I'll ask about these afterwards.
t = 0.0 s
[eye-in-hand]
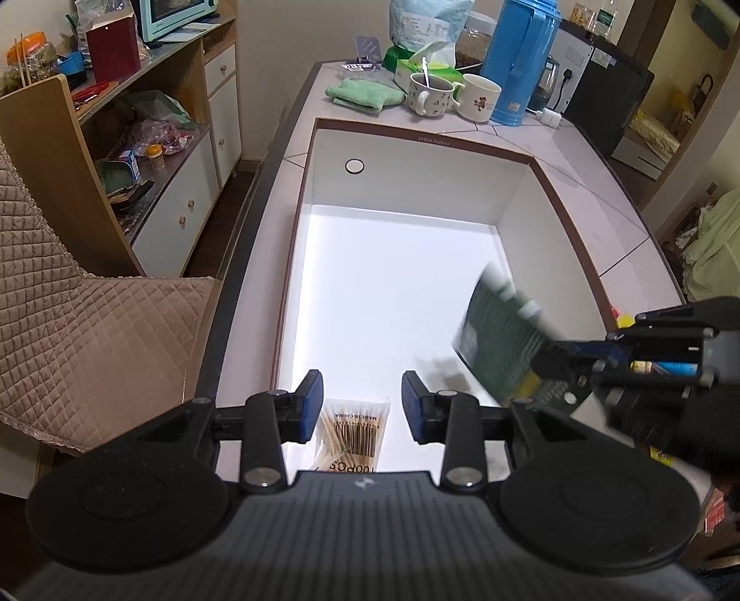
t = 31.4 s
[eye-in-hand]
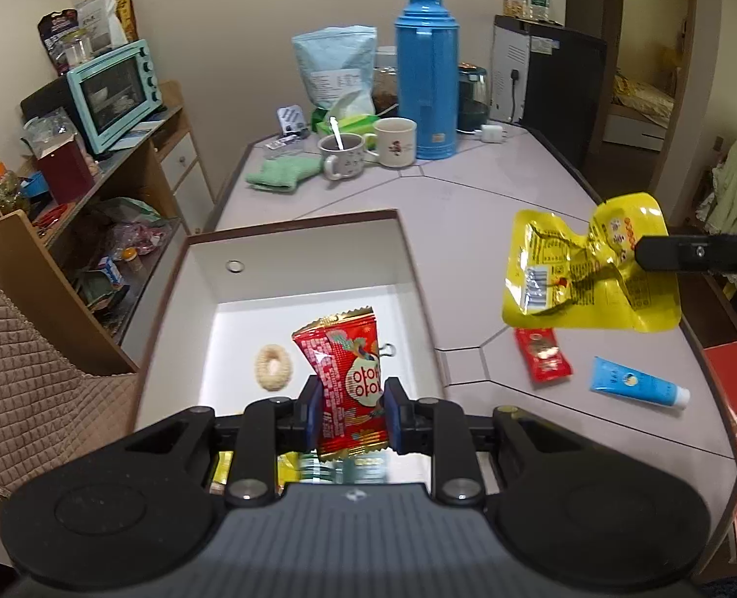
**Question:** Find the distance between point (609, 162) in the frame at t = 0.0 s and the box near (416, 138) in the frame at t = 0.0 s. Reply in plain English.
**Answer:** My estimate is 324.7 cm.

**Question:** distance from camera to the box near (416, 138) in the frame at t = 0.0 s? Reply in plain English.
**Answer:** Looks like 32.4 cm.

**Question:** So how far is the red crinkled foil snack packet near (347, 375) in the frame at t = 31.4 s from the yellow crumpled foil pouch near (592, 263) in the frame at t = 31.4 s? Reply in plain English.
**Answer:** They're about 14.2 cm apart.

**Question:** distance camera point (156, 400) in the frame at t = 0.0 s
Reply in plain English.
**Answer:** 53.5 cm, roughly.

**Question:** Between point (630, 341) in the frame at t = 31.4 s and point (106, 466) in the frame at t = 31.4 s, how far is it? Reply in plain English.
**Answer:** They're about 52.4 cm apart.

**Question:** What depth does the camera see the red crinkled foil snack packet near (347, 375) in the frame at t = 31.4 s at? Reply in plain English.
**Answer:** About 14.6 cm.

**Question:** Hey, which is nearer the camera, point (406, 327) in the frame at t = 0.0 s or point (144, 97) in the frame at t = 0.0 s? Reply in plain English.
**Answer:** I'd say point (406, 327) in the frame at t = 0.0 s.

